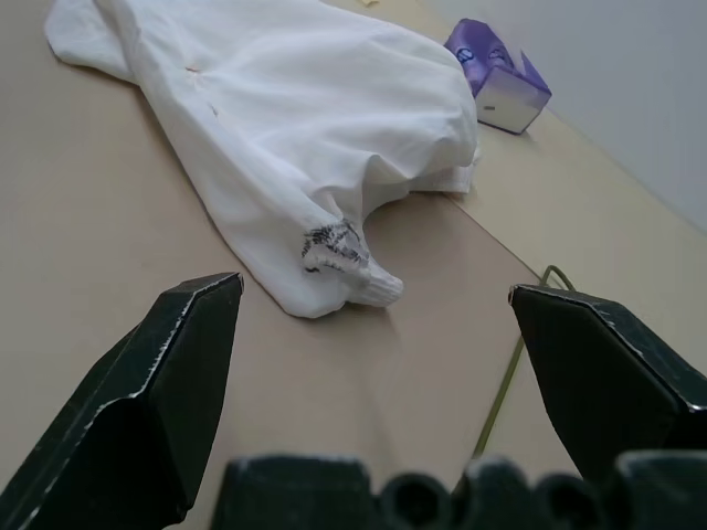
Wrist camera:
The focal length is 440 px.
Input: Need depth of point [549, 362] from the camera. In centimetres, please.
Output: Estimated at 8.6 centimetres.
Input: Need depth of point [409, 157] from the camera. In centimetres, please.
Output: Estimated at 26.5 centimetres.
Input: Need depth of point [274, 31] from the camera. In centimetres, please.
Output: Estimated at 30.8 centimetres.
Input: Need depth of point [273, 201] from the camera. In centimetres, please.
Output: Estimated at 22.2 centimetres.
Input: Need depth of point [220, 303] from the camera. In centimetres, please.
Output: Estimated at 8.5 centimetres.
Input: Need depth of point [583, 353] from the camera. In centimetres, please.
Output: Estimated at 7.4 centimetres.
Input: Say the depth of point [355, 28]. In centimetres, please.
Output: It's roughly 29.6 centimetres from the lens.
